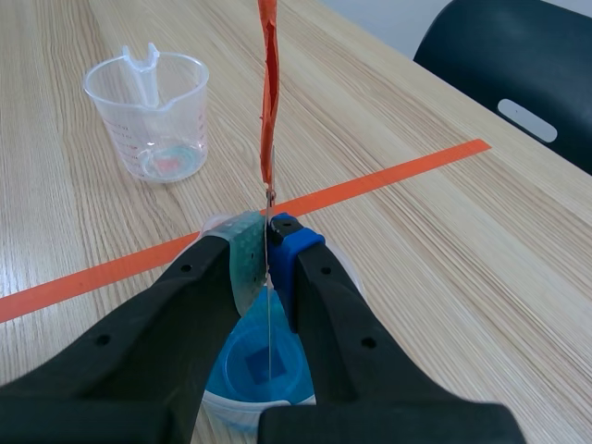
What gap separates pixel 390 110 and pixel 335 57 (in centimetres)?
15.1

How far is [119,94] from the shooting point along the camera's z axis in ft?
0.993

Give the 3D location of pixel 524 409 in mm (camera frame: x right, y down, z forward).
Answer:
(135, 115, 217)

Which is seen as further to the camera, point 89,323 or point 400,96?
point 400,96

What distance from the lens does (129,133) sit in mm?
276

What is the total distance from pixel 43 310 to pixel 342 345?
0.254m

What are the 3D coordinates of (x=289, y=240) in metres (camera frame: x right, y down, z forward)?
(-0.004, 0.006, 0.104)

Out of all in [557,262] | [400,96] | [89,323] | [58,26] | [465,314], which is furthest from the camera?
[58,26]

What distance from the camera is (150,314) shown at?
0.071 m

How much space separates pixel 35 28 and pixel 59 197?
0.395 meters

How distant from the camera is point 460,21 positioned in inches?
22.52

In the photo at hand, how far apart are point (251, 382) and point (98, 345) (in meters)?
0.154

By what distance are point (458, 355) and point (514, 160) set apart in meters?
0.249

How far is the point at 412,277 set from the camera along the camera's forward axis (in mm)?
276

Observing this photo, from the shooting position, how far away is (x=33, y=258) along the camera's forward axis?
0.874ft

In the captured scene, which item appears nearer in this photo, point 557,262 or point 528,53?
point 557,262

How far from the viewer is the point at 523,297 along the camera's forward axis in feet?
0.887

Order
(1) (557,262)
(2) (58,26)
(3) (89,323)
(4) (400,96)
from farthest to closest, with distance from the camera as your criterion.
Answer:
1. (2) (58,26)
2. (4) (400,96)
3. (1) (557,262)
4. (3) (89,323)

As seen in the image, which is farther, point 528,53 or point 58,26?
point 58,26

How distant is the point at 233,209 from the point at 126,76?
0.146 meters

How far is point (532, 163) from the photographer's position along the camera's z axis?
0.384 meters

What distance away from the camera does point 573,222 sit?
12.89 inches

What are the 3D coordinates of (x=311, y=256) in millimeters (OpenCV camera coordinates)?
(2, 10, 97)
